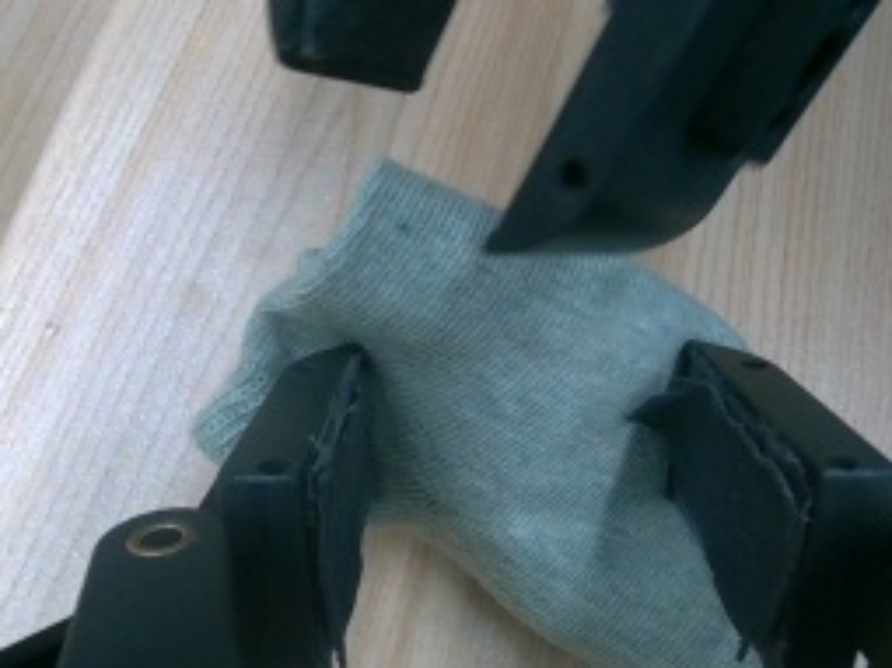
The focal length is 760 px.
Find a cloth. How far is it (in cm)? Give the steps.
Pixel: (522, 344)
Opposite edges: (469, 569), (636, 266)
Size in pixels = sqrt((636 - 469)^2 + (569 - 266)^2) = 346 px
Real size ≈ 4.7 cm
Depth = focal length * real size / size in pixels = 760 * 4.7 / 346 = 10.3 cm
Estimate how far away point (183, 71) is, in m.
0.151
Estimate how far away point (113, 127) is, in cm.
14.7
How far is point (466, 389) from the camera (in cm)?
9.9
